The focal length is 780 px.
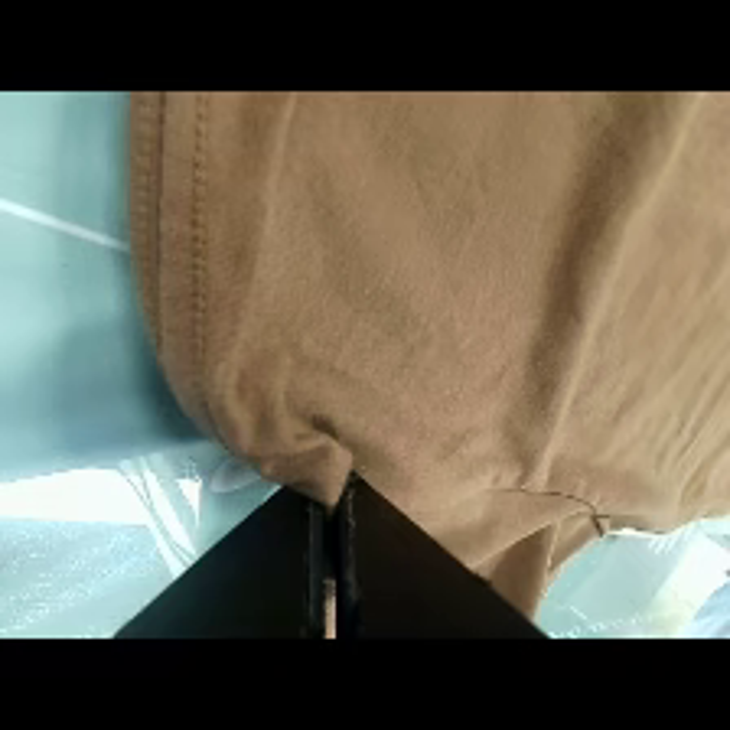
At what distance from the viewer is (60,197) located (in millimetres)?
118

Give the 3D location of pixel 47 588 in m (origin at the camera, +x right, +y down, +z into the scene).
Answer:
(-0.058, 0.042, 0.156)

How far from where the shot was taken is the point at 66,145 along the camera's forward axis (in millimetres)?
115

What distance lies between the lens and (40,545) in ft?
0.488

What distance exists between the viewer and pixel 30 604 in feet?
0.509

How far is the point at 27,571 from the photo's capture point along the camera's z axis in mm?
150

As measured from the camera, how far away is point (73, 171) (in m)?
0.117

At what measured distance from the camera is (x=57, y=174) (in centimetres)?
11.6

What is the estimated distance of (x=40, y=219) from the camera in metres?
0.118

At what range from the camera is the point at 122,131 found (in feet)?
0.389
